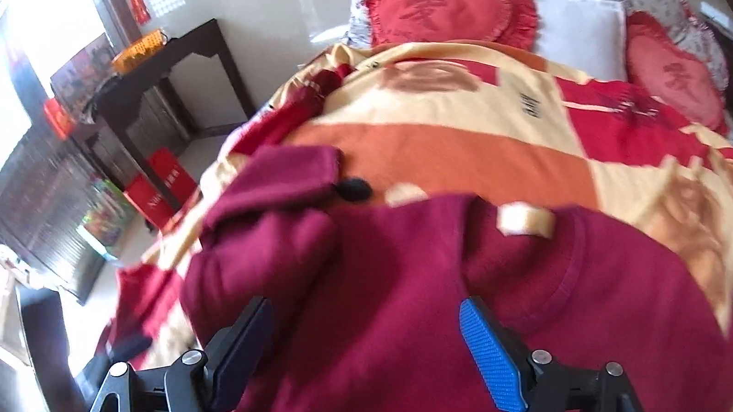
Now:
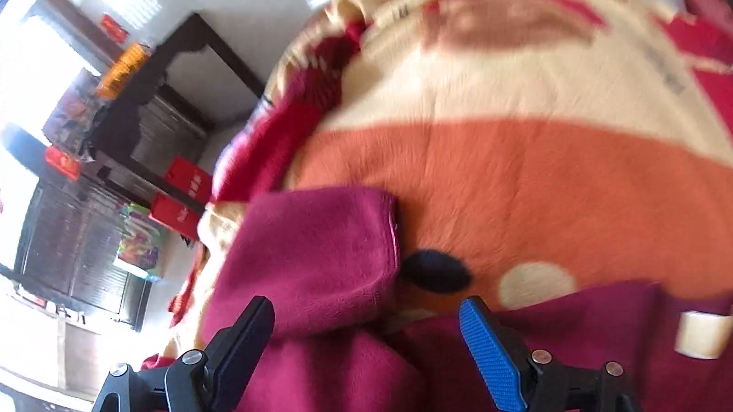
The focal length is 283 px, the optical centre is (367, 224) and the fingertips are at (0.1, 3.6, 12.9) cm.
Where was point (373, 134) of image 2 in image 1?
[337, 127]
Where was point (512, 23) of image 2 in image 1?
[431, 78]
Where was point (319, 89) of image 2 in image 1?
[311, 101]
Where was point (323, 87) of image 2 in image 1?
[313, 101]
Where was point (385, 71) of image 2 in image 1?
[352, 98]
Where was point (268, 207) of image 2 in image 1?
[270, 153]
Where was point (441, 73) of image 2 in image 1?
[382, 101]
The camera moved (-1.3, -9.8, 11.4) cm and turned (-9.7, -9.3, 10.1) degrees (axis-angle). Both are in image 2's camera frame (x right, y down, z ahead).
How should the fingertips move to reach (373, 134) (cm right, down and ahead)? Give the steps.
In image 1: (337, 127)
Lens distortion: small
Corrected for the turn = (337, 127) rotated by (9.7, 9.3, -10.1) degrees = (360, 74)
Disparity in y = 74 - 134 = -60 px
Pixels from centre = 74 - 224 = -150 px
Depth = (focal length * move down - pixels from centre * move ahead) / disparity = (283 * (-9.8) - (-150) * 11.4) / (-60) = (-2773.4 - (-1710)) / (-60) = -1063.4 / (-60) = 17.7 cm
Right of the camera ≈ 0.4 cm
Down from the camera ≈ -5.8 cm
From the fingertips = (right, down, depth) - fingertips = (0.4, -5.8, 17.7) - (0.1, 3.6, 12.9) = (0.3, -9.4, 4.8) cm
Between the fingers? no
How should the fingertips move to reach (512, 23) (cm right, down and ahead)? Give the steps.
In image 1: (431, 78)
Lens distortion: too large to triangulate
Depth by eye ≈ 13.6 cm
Right of the camera ≈ 9.8 cm
Down from the camera ≈ -13.6 cm
From the fingertips = (right, down, depth) - fingertips = (9.8, -13.6, 13.6) - (0.1, 3.6, 12.9) = (9.7, -17.2, 0.7) cm
Between the fingers? no
